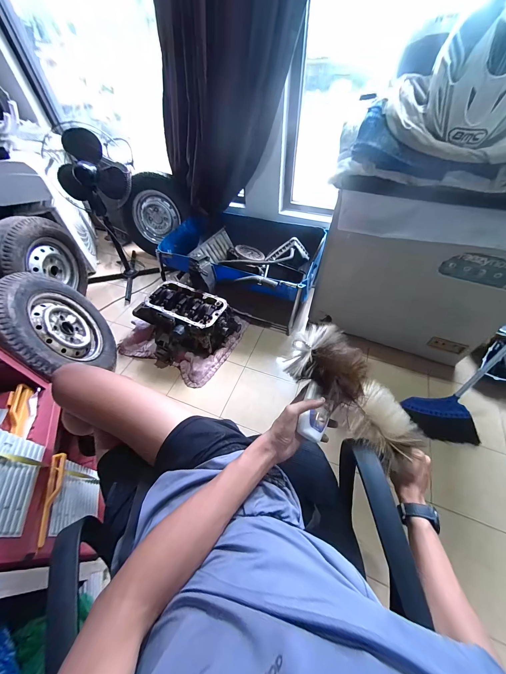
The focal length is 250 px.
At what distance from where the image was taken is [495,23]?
0.555 metres

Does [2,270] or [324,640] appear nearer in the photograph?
[324,640]

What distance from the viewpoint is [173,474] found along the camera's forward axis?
1.476 feet

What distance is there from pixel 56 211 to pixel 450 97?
2.143m

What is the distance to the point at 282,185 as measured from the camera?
165.4 centimetres

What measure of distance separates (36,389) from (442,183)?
4.798 feet

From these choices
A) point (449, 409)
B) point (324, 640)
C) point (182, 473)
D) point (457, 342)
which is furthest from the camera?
point (457, 342)

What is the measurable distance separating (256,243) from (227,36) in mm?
1020

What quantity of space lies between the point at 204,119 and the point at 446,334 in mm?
1619

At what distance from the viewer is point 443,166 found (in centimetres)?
71.9

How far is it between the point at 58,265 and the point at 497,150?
2111 mm

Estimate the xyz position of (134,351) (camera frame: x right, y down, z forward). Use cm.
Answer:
(-70.7, 8.5, 150.2)

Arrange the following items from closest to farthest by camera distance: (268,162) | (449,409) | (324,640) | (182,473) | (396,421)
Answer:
(324,640), (182,473), (396,421), (449,409), (268,162)

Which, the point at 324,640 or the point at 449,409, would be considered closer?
the point at 324,640

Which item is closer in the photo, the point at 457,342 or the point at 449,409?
the point at 449,409

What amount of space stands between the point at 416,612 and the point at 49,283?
63.60 inches

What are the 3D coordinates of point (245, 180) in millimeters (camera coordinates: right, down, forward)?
(-51, -1014, 1627)

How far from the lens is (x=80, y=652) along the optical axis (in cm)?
23.3

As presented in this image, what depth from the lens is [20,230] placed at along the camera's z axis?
1360 mm

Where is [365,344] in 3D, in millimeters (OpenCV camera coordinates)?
(644, 45, 1442)

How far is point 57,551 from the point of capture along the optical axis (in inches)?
17.35

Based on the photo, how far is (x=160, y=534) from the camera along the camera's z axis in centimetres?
31.0

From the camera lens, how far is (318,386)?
497 millimetres
